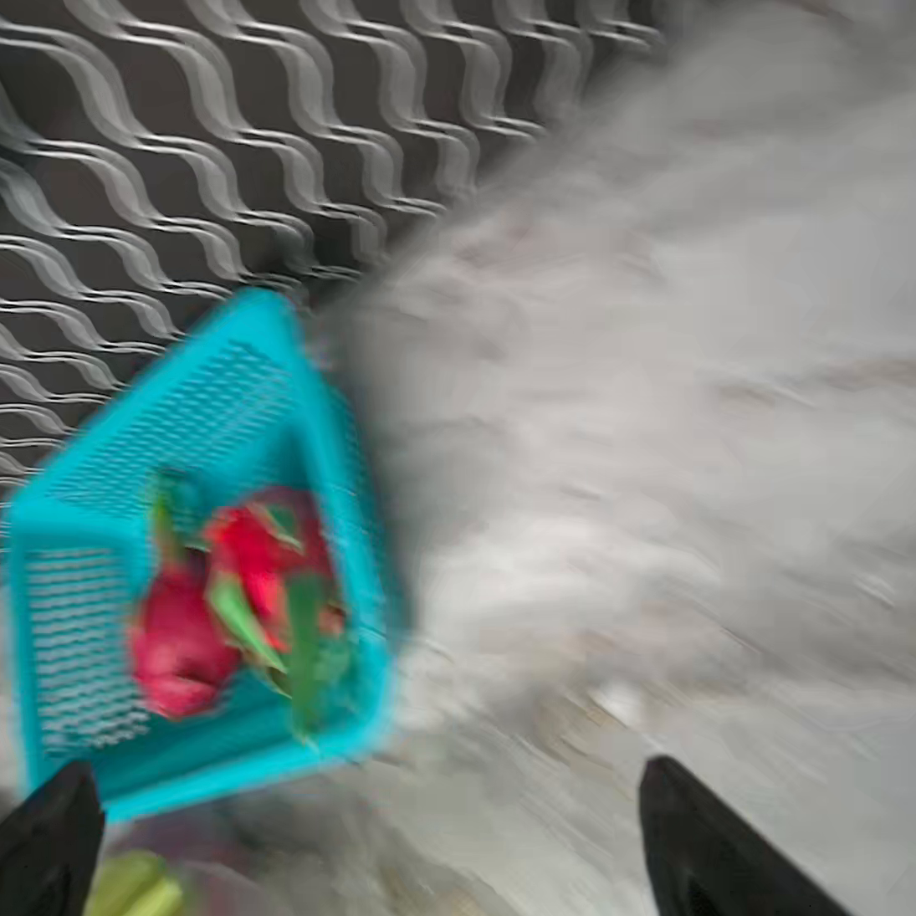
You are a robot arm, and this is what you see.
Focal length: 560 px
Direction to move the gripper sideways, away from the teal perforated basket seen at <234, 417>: right.
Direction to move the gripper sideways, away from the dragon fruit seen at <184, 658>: right.
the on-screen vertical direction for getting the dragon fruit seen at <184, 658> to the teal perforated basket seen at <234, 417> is up
